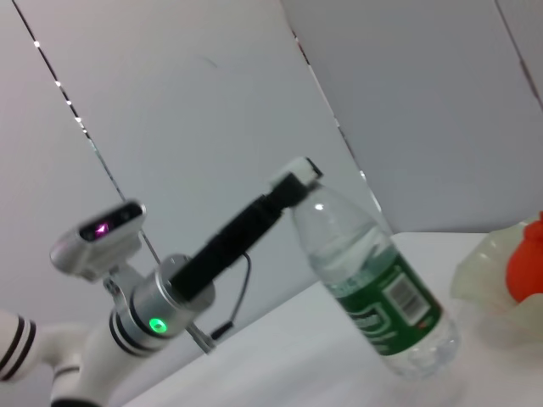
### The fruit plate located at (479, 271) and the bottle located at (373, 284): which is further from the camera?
fruit plate

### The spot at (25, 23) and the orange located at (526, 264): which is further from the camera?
spot at (25, 23)

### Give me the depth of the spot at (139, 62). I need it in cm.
82.6

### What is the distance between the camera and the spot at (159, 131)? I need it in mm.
836

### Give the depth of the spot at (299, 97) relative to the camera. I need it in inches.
36.2

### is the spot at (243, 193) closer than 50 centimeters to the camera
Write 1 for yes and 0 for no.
0

